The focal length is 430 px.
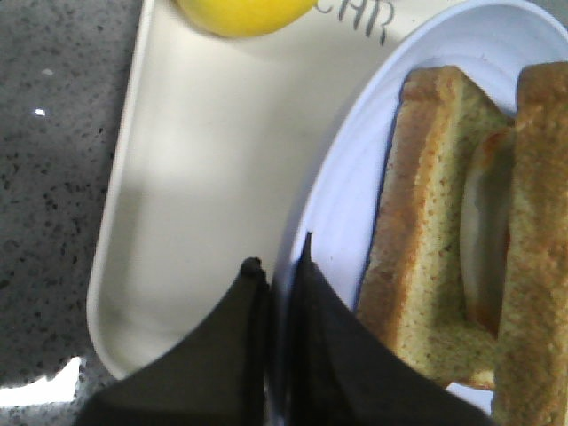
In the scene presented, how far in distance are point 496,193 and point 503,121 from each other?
35 millimetres

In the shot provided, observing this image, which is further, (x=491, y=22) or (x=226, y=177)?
(x=226, y=177)

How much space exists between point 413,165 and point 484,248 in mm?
38

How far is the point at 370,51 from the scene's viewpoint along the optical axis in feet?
0.85

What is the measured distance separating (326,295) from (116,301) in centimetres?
9.2

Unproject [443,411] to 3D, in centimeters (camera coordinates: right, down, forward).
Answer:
(2.1, 2.9, 5.9)

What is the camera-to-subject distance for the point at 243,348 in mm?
75

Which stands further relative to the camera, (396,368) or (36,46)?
(36,46)

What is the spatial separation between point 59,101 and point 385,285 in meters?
0.13

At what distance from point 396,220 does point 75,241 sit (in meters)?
0.12

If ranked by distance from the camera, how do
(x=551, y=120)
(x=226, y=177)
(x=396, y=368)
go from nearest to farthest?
(x=396, y=368), (x=551, y=120), (x=226, y=177)

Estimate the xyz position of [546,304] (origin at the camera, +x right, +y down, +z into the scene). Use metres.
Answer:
(0.075, 0.032, 0.126)

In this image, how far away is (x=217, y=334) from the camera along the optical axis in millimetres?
81

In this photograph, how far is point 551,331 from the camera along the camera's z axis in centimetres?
12.3

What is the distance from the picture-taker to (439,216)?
6.05 inches

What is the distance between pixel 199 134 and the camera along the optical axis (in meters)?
0.19

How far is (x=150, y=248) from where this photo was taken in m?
0.17

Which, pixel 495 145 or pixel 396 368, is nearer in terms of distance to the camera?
pixel 396 368

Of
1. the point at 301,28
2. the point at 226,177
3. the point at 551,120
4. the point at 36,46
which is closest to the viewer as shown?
the point at 551,120

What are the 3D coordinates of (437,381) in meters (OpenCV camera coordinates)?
(0.054, 0.066, 0.155)

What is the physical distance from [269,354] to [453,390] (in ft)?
0.41

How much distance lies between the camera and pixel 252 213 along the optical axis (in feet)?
0.66

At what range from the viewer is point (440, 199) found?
6.06 inches
